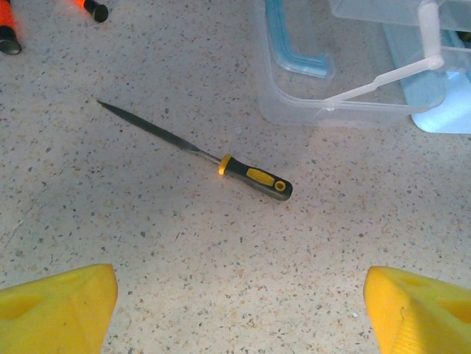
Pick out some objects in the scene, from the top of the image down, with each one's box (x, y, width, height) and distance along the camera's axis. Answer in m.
clear plastic container: [252, 0, 194, 128]; 0.216 m
black yellow hand file: [98, 100, 195, 101]; 0.222 m
orange black tool handle: [219, 154, 74, 47]; 0.222 m

